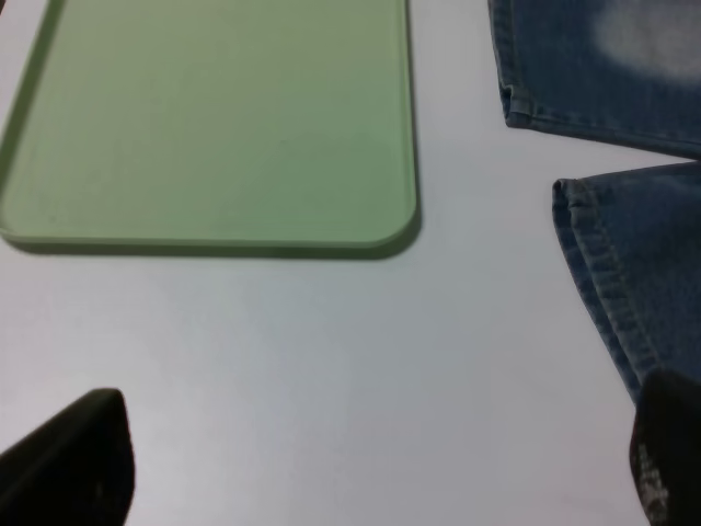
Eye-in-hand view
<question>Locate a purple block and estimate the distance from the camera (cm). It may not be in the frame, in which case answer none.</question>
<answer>none</answer>
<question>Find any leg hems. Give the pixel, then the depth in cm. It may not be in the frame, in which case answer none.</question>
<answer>624,275, 36.4 centimetres</answer>
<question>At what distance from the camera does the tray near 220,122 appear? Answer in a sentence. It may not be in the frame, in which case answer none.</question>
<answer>It's roughly 41.2 centimetres from the lens.</answer>
